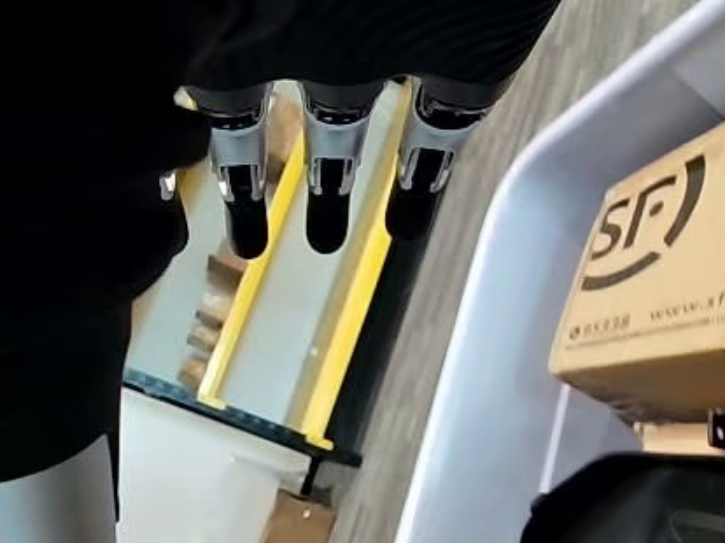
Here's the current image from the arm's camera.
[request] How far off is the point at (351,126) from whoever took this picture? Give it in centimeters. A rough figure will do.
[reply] 16 cm
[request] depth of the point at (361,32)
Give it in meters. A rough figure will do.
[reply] 0.09 m
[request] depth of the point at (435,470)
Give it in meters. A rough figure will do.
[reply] 0.32 m
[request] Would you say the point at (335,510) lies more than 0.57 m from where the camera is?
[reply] yes
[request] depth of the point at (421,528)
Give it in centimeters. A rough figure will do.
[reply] 31 cm
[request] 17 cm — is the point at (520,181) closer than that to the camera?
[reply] no
